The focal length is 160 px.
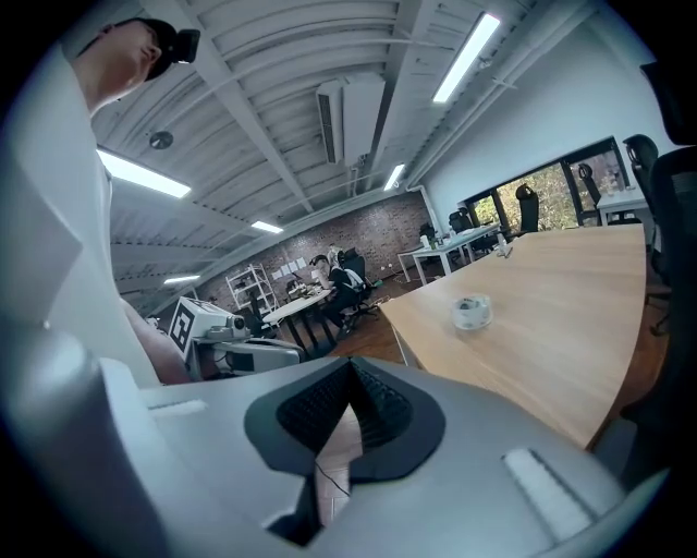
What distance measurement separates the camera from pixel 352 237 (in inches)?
166.40

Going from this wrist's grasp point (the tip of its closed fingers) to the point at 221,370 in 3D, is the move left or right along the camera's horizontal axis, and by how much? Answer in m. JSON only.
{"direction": "left", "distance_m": 0.145}

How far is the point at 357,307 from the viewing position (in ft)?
8.509

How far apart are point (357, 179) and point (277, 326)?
380.5 cm

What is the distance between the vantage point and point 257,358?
0.509 ft

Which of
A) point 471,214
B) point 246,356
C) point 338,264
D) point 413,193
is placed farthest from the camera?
point 413,193

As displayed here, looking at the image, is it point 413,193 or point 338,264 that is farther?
point 413,193

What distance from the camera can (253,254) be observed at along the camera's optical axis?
4.057 metres

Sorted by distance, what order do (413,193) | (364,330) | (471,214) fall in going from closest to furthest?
1. (364,330)
2. (471,214)
3. (413,193)

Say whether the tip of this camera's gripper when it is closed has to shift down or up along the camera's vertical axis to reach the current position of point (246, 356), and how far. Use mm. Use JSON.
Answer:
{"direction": "down", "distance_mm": 36}

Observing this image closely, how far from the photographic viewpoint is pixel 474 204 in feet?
9.832

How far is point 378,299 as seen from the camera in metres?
3.268

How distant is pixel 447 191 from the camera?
3.392m

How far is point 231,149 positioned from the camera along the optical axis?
4.866ft

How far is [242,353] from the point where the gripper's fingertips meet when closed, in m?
0.129

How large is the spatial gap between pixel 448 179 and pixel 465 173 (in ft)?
1.796

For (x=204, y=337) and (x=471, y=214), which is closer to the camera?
(x=204, y=337)

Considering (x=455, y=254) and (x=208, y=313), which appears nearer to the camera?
(x=208, y=313)

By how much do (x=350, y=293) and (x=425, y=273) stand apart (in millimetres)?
2088

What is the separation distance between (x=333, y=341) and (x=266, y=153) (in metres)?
2.531

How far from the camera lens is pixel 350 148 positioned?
210.0 cm

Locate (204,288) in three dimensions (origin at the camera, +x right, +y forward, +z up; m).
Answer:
(-4.301, 3.923, -0.317)

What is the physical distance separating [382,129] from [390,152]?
114.6 centimetres

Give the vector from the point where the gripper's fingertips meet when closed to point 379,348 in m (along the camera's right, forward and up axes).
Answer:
(0.328, 1.592, -0.717)

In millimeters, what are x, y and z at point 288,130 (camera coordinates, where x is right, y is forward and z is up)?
(-788, 1606, 1873)

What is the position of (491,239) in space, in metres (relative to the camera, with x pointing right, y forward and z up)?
(2.285, 2.142, 0.619)

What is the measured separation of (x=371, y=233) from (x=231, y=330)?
430.3cm
